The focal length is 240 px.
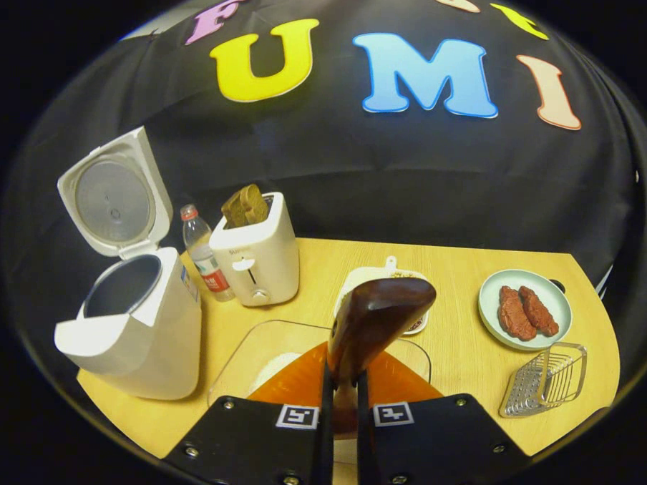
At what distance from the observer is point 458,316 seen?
12.38 inches

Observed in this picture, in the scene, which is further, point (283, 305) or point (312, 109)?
point (312, 109)

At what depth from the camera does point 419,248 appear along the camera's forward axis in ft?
1.61

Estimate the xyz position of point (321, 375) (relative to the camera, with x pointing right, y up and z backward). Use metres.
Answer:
(-0.002, -0.073, -0.093)

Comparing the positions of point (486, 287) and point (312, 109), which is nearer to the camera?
point (486, 287)

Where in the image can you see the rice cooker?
(130, 329)

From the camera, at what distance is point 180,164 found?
0.61 metres

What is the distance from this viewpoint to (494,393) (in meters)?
0.17

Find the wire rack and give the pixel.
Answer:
(544, 381)

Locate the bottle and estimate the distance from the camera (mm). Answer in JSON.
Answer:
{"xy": [206, 254], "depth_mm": 365}

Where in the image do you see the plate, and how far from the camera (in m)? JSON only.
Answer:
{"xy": [495, 289], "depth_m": 0.328}

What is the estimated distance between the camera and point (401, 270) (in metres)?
0.43

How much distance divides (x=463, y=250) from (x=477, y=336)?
0.26m

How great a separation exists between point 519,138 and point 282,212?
62.6cm

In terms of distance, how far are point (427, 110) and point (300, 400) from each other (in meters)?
0.61

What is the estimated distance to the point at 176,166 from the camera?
620mm

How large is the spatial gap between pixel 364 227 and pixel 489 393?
0.53m

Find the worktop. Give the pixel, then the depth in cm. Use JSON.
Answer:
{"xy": [455, 260], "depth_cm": 43.4}

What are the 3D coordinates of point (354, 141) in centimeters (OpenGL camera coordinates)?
(7.1, 28.1, -50.8)

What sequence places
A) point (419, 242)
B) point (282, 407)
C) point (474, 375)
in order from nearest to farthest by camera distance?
point (282, 407)
point (474, 375)
point (419, 242)

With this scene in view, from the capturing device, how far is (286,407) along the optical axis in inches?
2.44

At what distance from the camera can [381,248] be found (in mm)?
515
